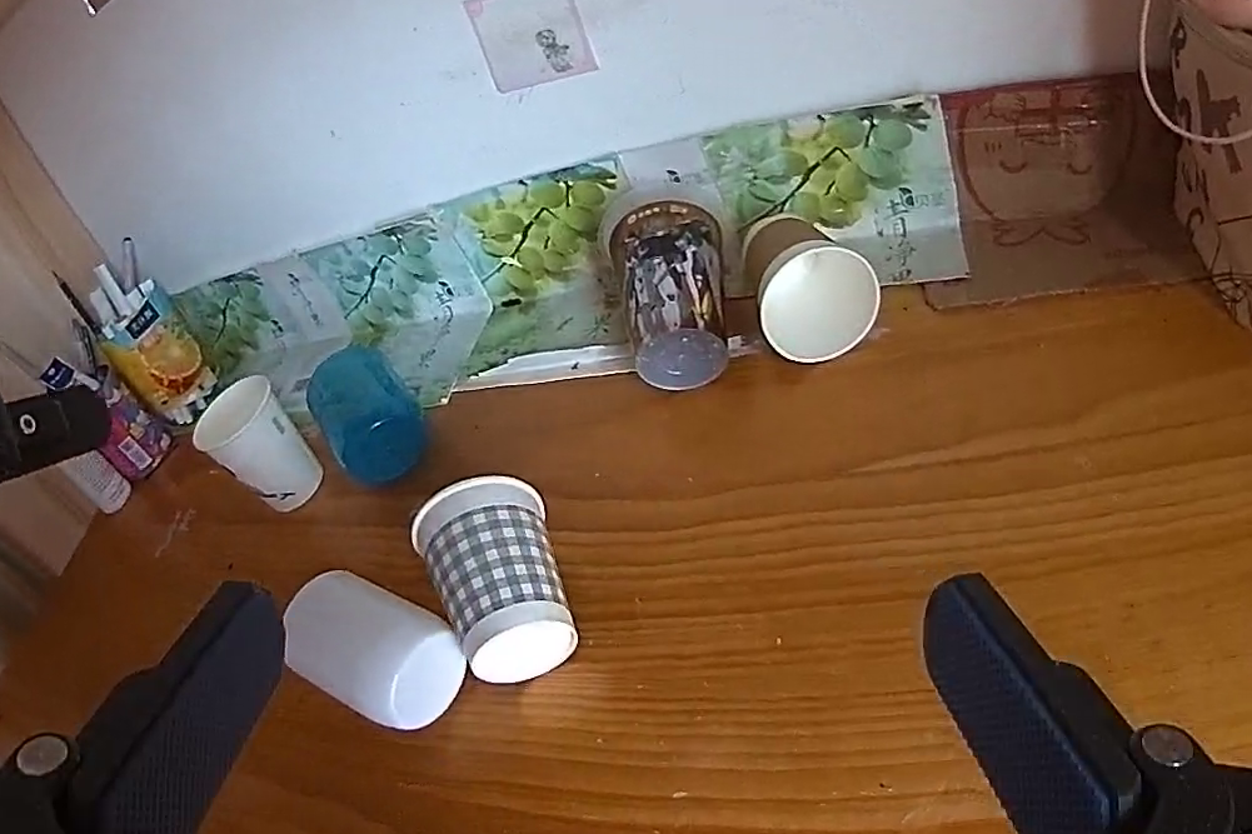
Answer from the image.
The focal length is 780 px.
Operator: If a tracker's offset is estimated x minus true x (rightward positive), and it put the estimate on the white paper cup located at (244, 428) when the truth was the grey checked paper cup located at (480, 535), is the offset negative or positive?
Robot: negative
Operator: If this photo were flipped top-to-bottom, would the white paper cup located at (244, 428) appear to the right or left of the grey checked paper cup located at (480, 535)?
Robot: left
